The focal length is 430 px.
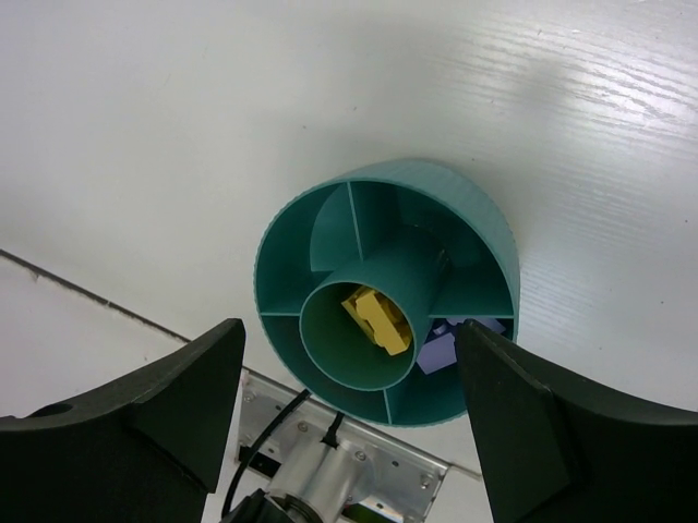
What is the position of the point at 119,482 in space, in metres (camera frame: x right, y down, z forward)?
(-0.039, 0.036, 0.070)

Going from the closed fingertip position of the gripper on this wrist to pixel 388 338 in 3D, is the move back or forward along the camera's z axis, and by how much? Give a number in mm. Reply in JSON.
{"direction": "forward", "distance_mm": 51}

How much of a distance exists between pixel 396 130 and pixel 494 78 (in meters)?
0.067

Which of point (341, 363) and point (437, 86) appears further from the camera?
point (437, 86)

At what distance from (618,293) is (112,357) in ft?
1.630

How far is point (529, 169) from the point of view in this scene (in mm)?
264

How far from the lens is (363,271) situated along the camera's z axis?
0.208 metres

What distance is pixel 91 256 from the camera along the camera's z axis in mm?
439

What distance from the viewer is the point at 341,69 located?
0.283 m

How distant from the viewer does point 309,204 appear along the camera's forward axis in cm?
25.9

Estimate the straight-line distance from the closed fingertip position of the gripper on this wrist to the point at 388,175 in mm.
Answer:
89

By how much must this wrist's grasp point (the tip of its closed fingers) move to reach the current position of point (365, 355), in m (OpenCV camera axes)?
(0.008, 0.029, 0.095)

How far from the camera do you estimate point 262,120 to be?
1.038 feet

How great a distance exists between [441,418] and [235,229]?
225 millimetres

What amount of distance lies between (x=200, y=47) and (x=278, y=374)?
281mm

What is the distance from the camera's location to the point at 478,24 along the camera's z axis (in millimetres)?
246

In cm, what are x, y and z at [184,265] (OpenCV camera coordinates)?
(-15.9, -0.2, 39.5)

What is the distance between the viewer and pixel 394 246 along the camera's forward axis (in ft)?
0.797

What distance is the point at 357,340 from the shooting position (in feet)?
0.829

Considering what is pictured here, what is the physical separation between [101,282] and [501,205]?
0.404m

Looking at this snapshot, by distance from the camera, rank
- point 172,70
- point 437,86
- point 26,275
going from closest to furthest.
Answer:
point 437,86 < point 172,70 < point 26,275

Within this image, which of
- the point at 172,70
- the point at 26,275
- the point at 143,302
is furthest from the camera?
the point at 26,275

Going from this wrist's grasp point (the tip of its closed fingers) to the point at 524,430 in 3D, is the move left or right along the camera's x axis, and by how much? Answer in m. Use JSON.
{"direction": "right", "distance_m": 0.039}

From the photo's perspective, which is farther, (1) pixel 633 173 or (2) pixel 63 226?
(2) pixel 63 226

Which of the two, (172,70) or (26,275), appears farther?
(26,275)

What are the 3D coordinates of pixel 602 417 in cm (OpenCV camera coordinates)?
(3.7, 2.3, 6.5)

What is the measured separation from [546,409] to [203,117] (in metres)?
0.330
